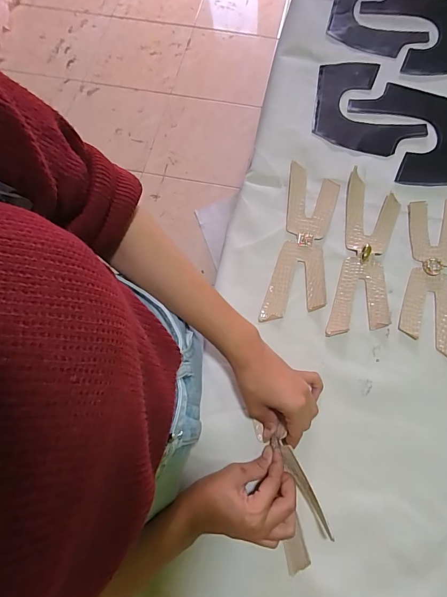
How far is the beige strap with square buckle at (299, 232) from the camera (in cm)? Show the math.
Edge pixels: (296, 162), (263, 321)
True span ≈ 22.7 cm
Span in pixels = sqrt((296 - 263)^2 + (321 - 162)^2) = 162 px
Focal length ≈ 350 px
Distance = focal length * true span / span in pixels = 350 * 22.7 / 162 = 49.0 cm
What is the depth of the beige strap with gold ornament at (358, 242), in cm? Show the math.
Edge pixels: (356, 170), (332, 335)
True span ≈ 22.9 cm
Span in pixels = sqrt((356 - 332)^2 + (335 - 170)^2) = 167 px
Distance = focal length * true span / span in pixels = 350 * 22.9 / 167 = 48.0 cm
